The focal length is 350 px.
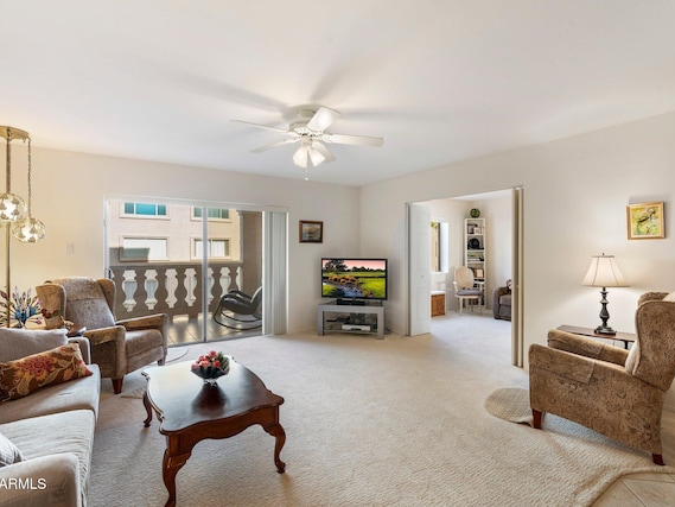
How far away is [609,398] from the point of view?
2.19m

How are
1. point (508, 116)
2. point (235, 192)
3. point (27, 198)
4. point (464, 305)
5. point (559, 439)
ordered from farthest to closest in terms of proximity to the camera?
point (464, 305) → point (235, 192) → point (27, 198) → point (508, 116) → point (559, 439)

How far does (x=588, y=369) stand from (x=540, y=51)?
1969 millimetres

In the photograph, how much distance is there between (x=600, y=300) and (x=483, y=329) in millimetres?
2652

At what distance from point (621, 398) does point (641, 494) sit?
510mm

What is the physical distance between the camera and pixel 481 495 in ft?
6.02

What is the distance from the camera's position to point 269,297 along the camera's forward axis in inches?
210

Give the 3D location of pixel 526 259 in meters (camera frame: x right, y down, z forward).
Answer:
(2.00, 0.06, 3.69)

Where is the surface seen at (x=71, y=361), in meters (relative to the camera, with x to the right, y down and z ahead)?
(-1.72, 0.70, 2.29)

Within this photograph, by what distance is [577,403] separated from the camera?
233 cm

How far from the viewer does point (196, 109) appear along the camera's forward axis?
272cm

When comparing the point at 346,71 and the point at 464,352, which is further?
the point at 464,352

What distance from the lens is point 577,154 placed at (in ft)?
10.8

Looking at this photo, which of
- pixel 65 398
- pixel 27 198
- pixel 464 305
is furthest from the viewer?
pixel 464 305

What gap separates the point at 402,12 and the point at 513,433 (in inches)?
106

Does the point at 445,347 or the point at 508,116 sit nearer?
the point at 508,116

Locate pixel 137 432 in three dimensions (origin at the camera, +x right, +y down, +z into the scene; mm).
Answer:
(-1409, 1261, 2474)

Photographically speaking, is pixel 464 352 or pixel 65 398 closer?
pixel 65 398

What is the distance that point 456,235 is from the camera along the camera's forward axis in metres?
7.57

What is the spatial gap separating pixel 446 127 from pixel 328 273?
9.80 ft

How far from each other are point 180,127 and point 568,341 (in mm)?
3666

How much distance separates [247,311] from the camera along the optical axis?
555 centimetres

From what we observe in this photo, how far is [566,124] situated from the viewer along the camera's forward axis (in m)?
3.00
